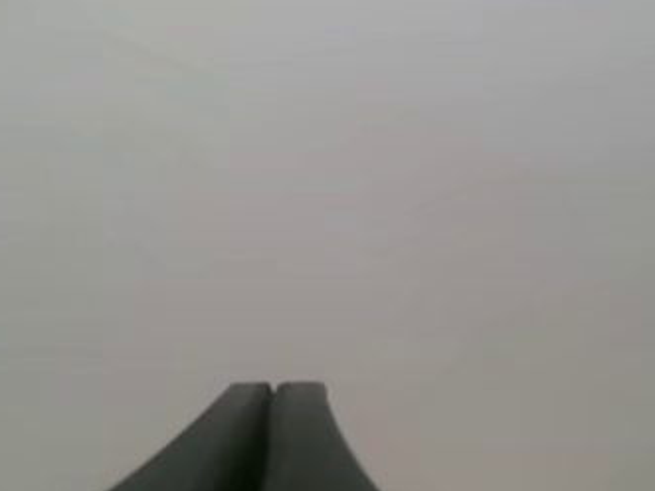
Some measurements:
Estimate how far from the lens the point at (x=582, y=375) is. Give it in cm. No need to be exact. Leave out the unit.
38
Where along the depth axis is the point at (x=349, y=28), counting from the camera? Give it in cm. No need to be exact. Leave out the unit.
33
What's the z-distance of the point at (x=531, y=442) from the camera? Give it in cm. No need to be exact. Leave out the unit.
40
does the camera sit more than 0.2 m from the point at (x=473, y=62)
Yep.
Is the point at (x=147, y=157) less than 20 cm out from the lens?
Nope.
